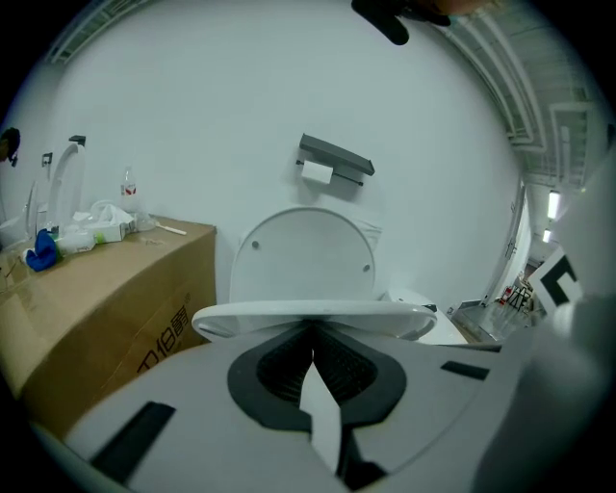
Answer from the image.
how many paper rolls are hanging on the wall one
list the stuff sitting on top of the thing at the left clear plastic bottle, blue item, crumpled white plastic, green and white pack
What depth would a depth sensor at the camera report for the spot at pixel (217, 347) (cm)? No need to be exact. Around 6 cm
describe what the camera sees A fisheye view over a gripper facing a white toilet against a plain wall, with a big cardboard box covered in odds and ends on the left.
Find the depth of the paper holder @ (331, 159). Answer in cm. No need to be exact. Around 46 cm
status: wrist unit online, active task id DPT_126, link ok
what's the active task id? The active task id is DPT_126.
